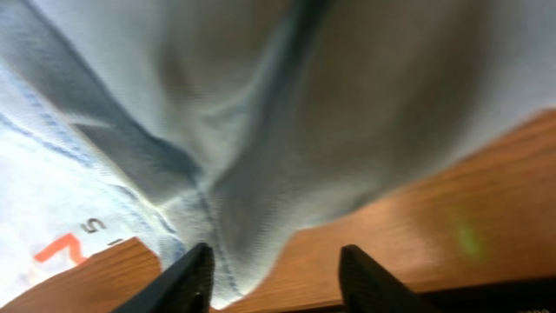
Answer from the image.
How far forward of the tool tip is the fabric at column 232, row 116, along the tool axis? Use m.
0.033 m or so.
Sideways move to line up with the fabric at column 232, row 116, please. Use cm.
1.7 cm left, roughly.
